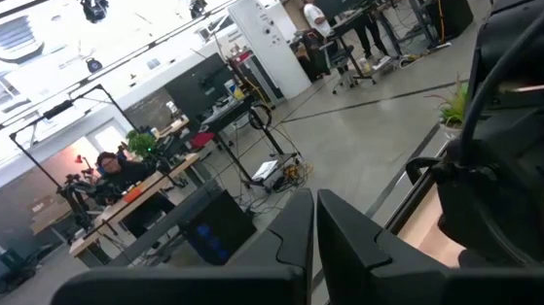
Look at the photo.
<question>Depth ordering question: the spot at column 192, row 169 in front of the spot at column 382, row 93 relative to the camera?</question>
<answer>yes</answer>
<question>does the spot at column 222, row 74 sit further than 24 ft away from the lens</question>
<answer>no</answer>
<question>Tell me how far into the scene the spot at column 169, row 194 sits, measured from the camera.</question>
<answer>The spot at column 169, row 194 sits 10.3 ft from the camera.</answer>
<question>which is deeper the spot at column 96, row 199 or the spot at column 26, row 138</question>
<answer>Comparing the spot at column 26, row 138 and the spot at column 96, row 199, the more distant object is the spot at column 26, row 138.</answer>
